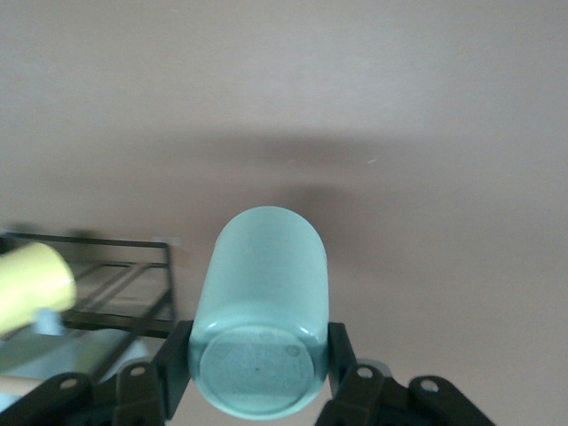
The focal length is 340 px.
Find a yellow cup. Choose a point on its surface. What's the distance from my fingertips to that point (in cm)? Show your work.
Where the fingertips would meet: pixel (263, 339), depth ≈ 16.4 cm
Yellow cup: pixel (36, 277), depth ≈ 33.2 cm
Ahead = object depth - fingertip depth = 33.2 - 16.4 = 16.8 cm
Right of the fingertips ≈ -23.3 cm
Down from the fingertips ≈ 0.2 cm
Distance = √(ahead² + right² + down²) = √(16.8² + (-23.3)² + 0.2²) = 28.7 cm
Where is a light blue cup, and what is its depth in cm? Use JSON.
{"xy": [259, 333], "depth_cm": 12.7}
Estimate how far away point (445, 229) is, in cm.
38.3
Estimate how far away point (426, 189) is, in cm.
37.3
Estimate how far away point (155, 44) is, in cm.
35.5
